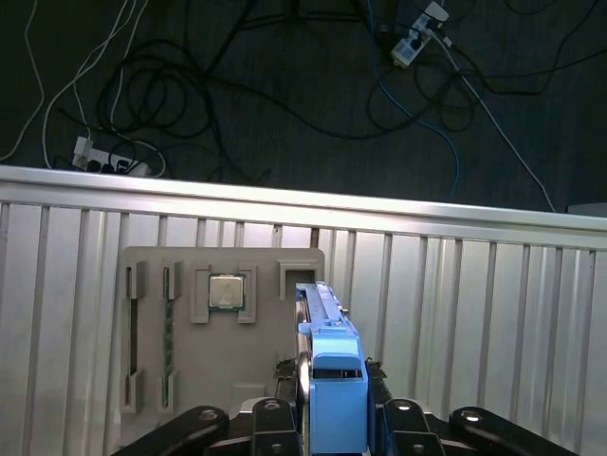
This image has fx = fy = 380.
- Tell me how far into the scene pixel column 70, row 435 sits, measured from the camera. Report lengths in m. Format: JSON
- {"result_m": 0.381}
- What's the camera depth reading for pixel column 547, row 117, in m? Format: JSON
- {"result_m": 1.256}
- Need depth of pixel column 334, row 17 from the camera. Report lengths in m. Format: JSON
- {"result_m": 1.197}
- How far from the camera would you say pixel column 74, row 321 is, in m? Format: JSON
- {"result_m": 0.381}
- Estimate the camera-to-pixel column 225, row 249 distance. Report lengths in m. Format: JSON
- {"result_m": 0.382}
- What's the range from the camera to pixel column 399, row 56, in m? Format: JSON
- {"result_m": 1.197}
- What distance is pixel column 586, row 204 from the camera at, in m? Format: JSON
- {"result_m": 1.227}
